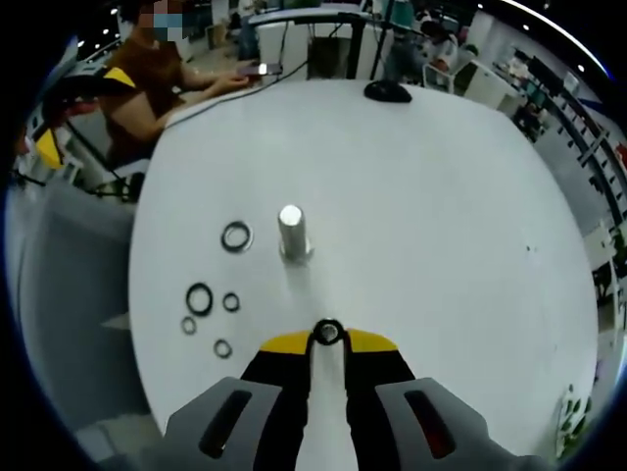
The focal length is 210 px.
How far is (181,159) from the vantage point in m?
0.252

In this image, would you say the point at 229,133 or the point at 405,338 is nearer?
the point at 405,338

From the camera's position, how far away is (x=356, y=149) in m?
0.269

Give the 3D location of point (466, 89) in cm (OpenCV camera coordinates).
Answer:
(202.8, -208.2, 175.7)

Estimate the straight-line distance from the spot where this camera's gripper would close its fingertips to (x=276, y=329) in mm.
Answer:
65

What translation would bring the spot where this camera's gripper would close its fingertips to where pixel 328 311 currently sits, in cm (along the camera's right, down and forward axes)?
(0.3, 0.3, 5.5)

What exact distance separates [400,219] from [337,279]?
0.332 ft

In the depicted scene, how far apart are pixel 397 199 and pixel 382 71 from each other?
1.967 metres

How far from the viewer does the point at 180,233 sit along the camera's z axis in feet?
0.667

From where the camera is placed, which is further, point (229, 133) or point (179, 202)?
point (229, 133)

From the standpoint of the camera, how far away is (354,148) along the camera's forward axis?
0.269 metres

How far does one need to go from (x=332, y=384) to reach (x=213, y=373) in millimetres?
112

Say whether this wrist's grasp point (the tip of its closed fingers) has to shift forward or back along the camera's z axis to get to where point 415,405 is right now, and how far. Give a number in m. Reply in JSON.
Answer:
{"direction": "back", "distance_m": 0.081}

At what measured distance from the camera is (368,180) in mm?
245

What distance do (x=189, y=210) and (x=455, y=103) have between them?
0.683 metres

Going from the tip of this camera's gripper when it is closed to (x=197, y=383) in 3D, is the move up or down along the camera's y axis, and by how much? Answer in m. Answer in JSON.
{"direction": "down", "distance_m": 0.078}

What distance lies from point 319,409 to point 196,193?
0.907 feet

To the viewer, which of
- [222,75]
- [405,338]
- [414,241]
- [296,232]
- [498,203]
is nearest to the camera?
[296,232]

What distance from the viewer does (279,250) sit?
202 millimetres

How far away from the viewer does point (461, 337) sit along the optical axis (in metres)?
0.170

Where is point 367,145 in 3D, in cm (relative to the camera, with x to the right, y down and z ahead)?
(6.8, -13.6, 27.4)

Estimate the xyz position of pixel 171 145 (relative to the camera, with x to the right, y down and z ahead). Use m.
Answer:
(-0.261, -0.165, 0.268)

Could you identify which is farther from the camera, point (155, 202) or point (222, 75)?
point (222, 75)

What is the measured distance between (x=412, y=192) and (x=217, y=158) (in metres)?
0.271

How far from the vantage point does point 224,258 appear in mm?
195

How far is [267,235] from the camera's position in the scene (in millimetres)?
208

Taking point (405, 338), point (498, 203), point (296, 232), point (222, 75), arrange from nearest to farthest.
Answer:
point (296, 232), point (405, 338), point (498, 203), point (222, 75)
